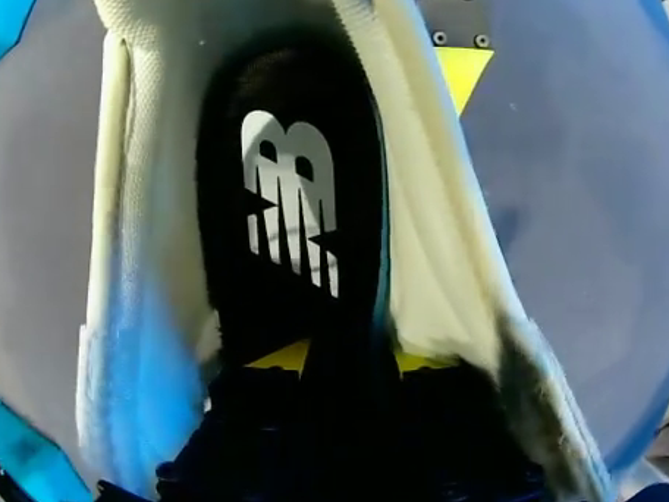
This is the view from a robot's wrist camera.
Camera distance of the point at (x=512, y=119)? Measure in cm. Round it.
12 cm.

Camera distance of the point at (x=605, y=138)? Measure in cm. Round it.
12 cm.

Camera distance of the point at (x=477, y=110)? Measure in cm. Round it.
12 cm.

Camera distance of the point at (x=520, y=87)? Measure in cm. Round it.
12 cm.

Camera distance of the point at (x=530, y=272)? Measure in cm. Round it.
13 cm.

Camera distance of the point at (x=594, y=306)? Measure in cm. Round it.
13 cm.

